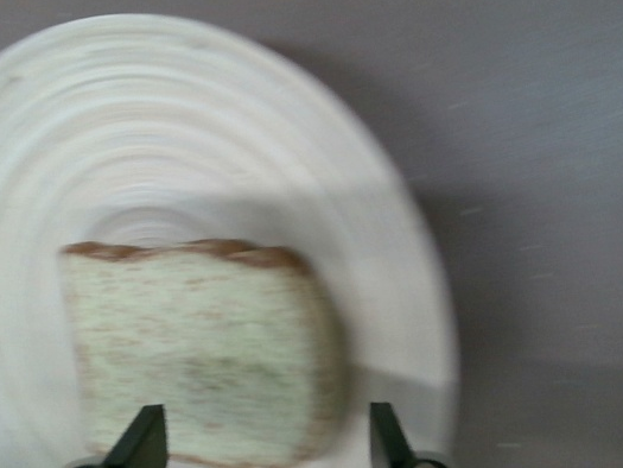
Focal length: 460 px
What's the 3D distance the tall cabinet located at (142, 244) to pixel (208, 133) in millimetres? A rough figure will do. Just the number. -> Not in the image
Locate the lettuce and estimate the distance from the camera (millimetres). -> No lettuce in this image
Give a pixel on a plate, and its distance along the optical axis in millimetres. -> (21, 145), 236 mm
